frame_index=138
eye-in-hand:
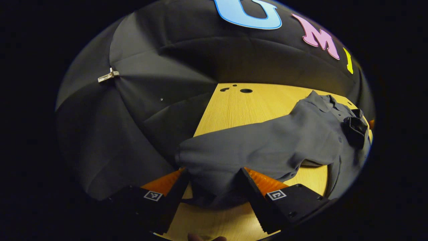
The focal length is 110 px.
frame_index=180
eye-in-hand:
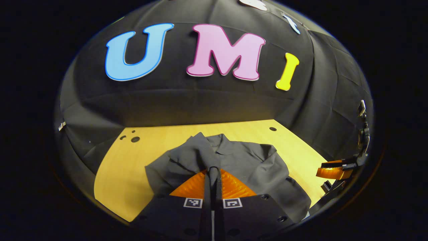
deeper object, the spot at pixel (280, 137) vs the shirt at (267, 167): The spot at pixel (280, 137)
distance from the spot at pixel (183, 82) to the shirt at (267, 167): 0.532 m
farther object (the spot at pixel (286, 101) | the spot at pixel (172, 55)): The spot at pixel (286, 101)
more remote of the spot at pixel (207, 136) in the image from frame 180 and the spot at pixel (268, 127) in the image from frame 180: The spot at pixel (268, 127) in the image from frame 180
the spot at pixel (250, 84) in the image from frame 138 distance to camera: 0.508 m
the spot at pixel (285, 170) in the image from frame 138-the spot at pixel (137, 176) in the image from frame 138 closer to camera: The spot at pixel (285, 170) in the image from frame 138
